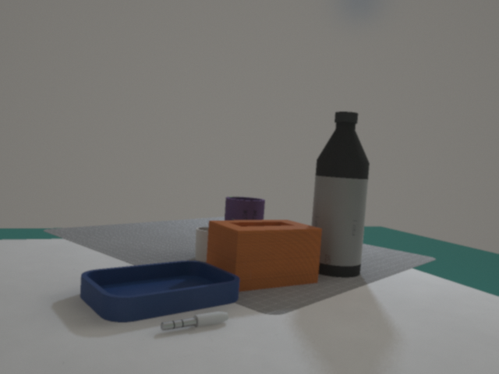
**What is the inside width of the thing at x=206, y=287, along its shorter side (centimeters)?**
8.7

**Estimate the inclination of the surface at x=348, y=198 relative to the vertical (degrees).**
0

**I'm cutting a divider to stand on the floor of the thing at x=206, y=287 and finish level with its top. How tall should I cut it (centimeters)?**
1.6

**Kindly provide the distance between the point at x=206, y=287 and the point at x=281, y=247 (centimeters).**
11.7

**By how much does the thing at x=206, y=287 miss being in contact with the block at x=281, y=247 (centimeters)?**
0.4

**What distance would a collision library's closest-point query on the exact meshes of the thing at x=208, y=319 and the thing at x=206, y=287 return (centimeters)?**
2.8

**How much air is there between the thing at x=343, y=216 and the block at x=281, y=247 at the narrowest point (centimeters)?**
2.8

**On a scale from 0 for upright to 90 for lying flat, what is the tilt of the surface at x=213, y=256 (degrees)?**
0

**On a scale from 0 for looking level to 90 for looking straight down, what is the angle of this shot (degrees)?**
3

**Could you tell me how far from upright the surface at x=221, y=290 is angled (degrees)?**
0

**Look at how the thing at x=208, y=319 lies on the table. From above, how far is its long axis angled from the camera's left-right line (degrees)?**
33

